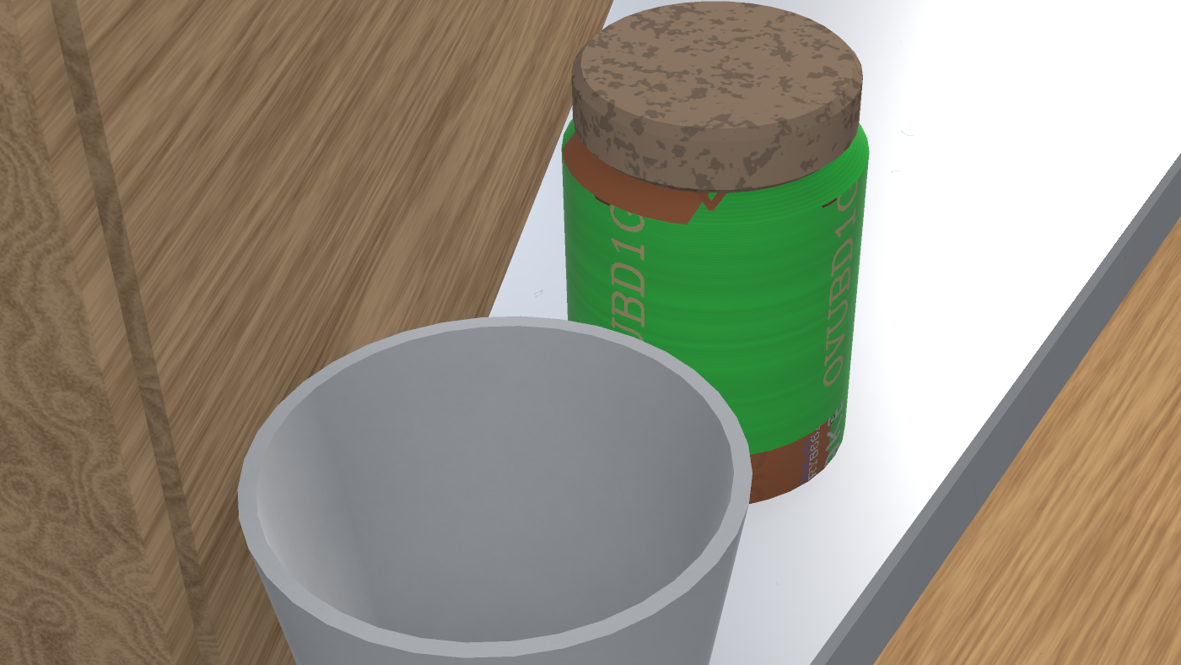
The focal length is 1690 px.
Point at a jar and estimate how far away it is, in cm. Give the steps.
Pixel: (725, 213)
Opposite edges: (564, 236), (859, 262)
Size in the image = sqrt((859 - 564)**2 + (262 - 236)**2) = 296 px
Real size ~ 6.4 cm
Depth = focal length * real size / size in the image = 1690 * 6.4 / 296 = 36.5 cm
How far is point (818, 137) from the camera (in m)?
0.340
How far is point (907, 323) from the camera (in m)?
0.452
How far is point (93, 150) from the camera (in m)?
0.224
